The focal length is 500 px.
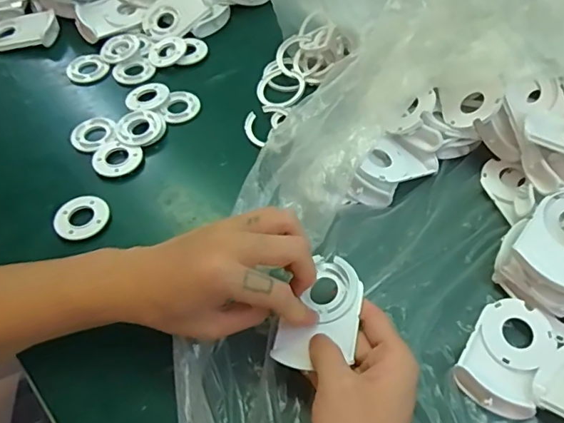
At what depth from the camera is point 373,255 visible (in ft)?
1.329

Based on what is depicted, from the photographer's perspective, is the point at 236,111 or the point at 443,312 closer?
the point at 443,312

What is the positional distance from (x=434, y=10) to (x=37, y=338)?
384mm

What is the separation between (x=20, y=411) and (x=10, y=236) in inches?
31.77

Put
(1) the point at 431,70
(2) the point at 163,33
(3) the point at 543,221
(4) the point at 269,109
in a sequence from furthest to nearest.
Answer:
1. (2) the point at 163,33
2. (4) the point at 269,109
3. (1) the point at 431,70
4. (3) the point at 543,221

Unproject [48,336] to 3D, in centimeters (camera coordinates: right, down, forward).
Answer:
(-15.9, 8.6, 35.7)

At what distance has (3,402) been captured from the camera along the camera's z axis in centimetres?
91.7

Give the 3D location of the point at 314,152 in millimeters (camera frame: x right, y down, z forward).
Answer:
(28, -50, 417)

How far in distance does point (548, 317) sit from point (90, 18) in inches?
23.10

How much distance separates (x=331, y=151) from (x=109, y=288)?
0.200 metres

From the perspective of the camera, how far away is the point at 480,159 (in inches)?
17.99

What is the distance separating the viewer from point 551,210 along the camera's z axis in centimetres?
37.3

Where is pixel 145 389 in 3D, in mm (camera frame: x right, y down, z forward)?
(-96, 127, 363)

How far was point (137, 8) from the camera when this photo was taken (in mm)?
610

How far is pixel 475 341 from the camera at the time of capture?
1.152 ft

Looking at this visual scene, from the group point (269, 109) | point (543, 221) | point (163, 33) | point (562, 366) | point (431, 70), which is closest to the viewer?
point (562, 366)

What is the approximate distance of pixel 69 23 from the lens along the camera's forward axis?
618 mm

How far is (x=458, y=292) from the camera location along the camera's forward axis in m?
0.388

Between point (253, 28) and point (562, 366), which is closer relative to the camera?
point (562, 366)

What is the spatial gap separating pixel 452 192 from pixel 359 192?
8.6cm

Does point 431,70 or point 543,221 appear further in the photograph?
point 431,70

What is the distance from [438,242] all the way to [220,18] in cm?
38.2

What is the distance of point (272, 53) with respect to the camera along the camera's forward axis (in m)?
0.556
